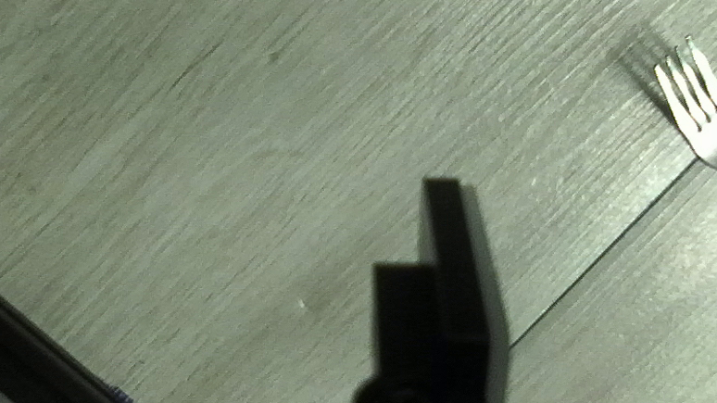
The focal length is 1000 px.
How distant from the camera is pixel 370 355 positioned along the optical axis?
1.259 ft

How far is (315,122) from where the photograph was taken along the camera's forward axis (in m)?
0.362

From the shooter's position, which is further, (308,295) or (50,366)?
(308,295)

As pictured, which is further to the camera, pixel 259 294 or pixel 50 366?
pixel 259 294

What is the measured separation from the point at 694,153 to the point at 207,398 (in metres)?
0.215

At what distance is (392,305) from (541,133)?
0.268m

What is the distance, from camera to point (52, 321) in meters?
0.352

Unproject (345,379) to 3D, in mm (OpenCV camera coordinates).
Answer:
(-5, 68, 383)

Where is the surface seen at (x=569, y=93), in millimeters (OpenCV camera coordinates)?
(81, -41, 384)

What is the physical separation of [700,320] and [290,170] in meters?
0.186

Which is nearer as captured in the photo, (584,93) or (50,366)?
(50,366)

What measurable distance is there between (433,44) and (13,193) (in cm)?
15.8

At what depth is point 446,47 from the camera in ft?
1.212

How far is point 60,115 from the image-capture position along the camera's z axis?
1.116 ft

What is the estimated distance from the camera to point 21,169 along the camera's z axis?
1.116ft

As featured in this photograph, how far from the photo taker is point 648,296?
40.9cm

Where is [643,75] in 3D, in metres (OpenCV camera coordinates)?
(0.111, -0.049, 0.391)

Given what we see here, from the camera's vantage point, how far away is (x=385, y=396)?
0.349 ft

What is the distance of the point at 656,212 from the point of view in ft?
1.323

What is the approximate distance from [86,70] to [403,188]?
0.121m

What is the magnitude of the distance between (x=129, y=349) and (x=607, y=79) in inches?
8.16
